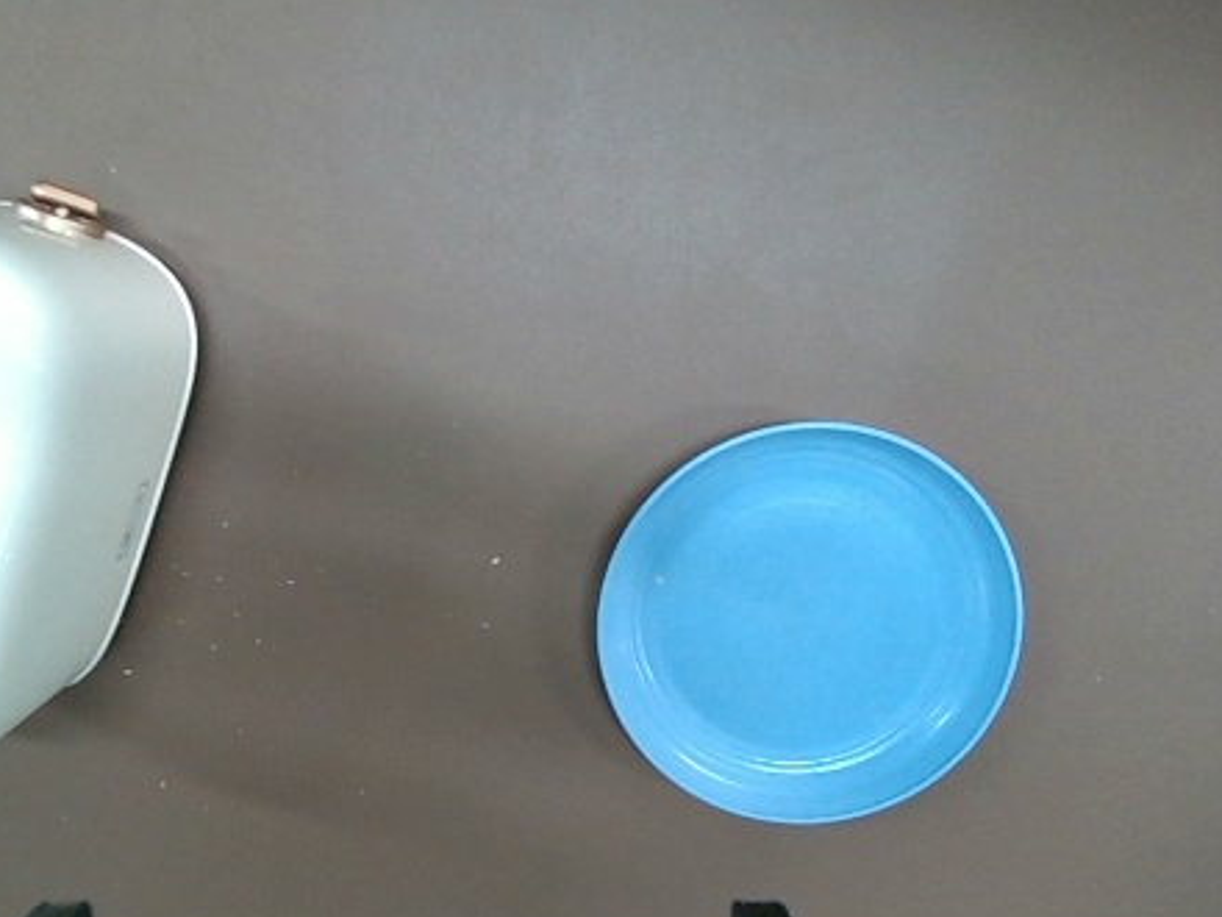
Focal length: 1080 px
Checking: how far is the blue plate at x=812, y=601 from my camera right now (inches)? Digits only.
20.7
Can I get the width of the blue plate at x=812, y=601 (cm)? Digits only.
20.0
